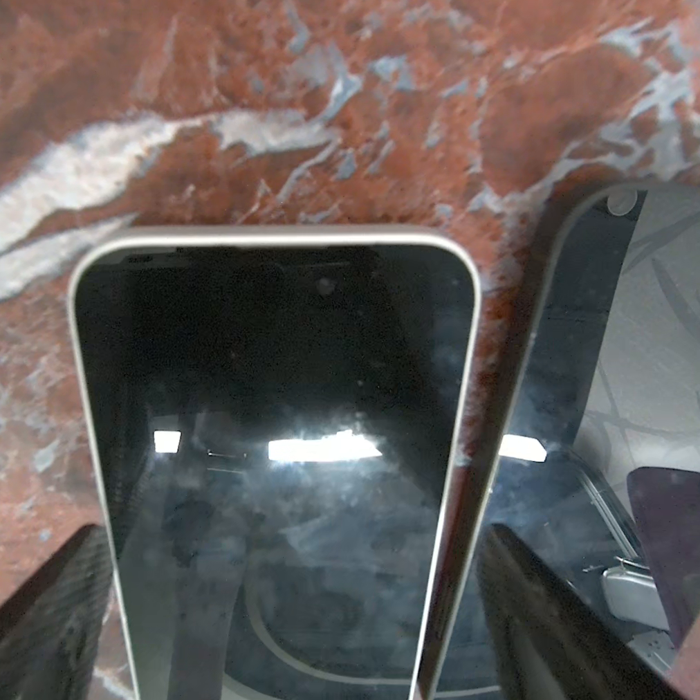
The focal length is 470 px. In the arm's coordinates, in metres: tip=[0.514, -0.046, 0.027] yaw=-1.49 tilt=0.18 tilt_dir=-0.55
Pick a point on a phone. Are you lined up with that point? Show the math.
Phone: at (272, 350)
Going straight down, the gripper lands at: (289, 531)
Offset right in the image ≈ -0.004 m
Offset up in the image ≈ 0.041 m
Image right, in the arm's axes = (cos(yaw), sin(yaw)) = (cos(-1.49), sin(-1.49)) = (0.081, -0.997)
Image up, in the arm's axes = (-sin(yaw), cos(yaw)) = (0.997, 0.081)
Move = offset right × image right + offset up × image up = -0.004 × (0.081, -0.997) + 0.041 × (0.997, 0.081) = (0.041, 0.007) m
New position = tip + move = (0.514, -0.046) + (0.041, 0.007) = (0.555, -0.039) m
Length of the move = √(0.041² + 0.007²) = 0.042 m
Lined up (within 0.02 m)? 0.042 ≥ 0.02, so no
